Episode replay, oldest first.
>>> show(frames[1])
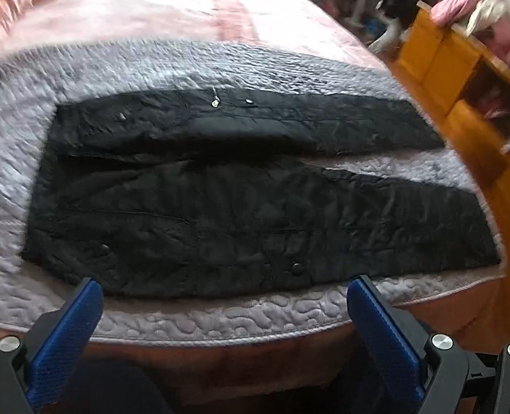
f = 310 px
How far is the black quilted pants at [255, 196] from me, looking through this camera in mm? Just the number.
460
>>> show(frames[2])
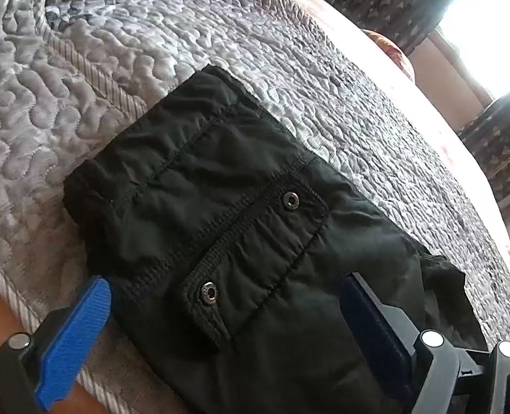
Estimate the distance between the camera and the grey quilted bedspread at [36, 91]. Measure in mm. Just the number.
172
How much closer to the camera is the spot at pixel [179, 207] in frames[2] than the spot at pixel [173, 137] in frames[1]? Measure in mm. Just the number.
318
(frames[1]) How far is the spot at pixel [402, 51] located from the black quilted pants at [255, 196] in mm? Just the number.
2603
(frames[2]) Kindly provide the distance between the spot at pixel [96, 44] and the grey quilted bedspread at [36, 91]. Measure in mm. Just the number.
78
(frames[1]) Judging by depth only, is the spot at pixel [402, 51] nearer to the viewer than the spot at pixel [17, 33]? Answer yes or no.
no
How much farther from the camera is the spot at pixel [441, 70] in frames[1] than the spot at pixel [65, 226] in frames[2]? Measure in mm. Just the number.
1711
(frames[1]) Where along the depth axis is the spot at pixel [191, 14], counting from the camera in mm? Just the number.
965
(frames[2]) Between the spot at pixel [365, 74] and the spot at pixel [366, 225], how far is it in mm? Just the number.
574
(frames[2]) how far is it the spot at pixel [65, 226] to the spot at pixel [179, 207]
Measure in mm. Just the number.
69
